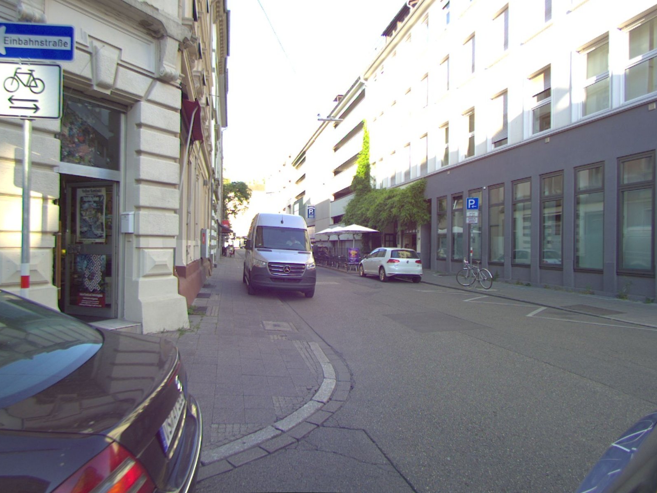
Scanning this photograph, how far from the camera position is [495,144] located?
700 inches

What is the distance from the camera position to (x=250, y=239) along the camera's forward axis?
12.5m

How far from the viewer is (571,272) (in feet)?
45.2

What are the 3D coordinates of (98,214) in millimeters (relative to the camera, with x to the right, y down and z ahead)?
(-3681, -499, 6270)

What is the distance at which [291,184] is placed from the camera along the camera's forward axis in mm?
68738

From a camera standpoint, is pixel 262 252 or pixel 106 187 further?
pixel 262 252

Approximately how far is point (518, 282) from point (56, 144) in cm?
1523

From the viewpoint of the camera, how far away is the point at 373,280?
17.5 metres

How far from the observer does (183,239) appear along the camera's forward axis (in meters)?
9.36

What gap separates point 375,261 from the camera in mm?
18597

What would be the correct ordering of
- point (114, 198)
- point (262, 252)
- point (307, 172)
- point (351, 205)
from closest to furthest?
point (114, 198), point (262, 252), point (351, 205), point (307, 172)

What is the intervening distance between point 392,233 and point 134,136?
965 inches

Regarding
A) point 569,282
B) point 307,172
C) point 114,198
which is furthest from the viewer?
point 307,172

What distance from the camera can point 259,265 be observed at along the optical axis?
11.6m

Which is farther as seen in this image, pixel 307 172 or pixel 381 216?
pixel 307 172

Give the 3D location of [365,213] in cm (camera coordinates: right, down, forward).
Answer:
(248, -216, 2830)

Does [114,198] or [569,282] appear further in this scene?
[569,282]

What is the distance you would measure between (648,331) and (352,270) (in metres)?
15.8

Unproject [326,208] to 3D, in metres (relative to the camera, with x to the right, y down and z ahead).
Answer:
(-0.34, -4.08, 45.66)

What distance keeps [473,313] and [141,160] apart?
7.22 meters

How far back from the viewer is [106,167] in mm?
5936

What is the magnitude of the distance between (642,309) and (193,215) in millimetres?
11560

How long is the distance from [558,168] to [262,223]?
10.1 metres
